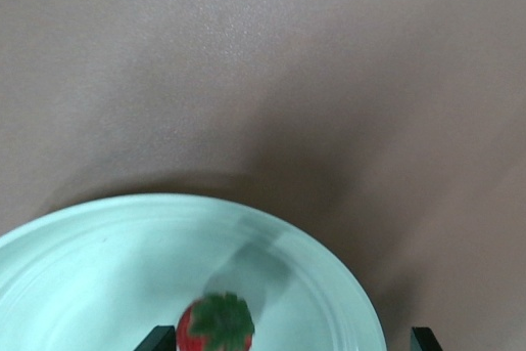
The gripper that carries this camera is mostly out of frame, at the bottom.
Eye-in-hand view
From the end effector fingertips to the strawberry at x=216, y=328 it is 3.3 centimetres.
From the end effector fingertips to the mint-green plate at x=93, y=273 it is 9.0 centimetres.
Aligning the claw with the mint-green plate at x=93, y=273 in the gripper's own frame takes 8.7 centimetres to the left and 2.4 centimetres up.
